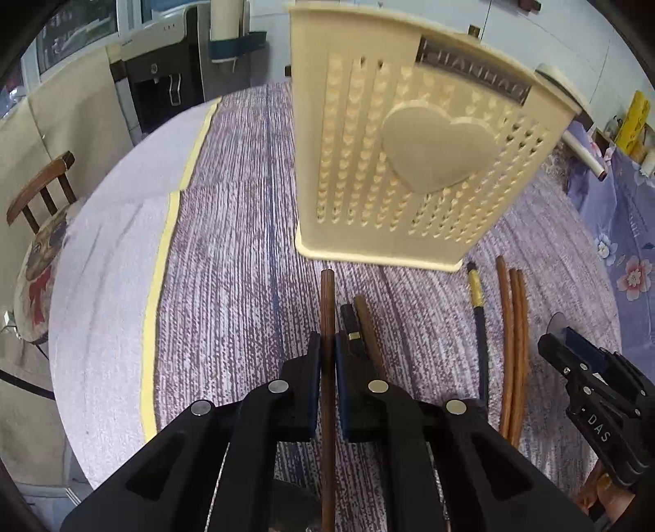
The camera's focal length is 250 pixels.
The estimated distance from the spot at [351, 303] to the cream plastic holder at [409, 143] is 4 in.
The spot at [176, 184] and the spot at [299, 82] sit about 8 in from each other.
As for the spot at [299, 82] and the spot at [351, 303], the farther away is the spot at [351, 303].
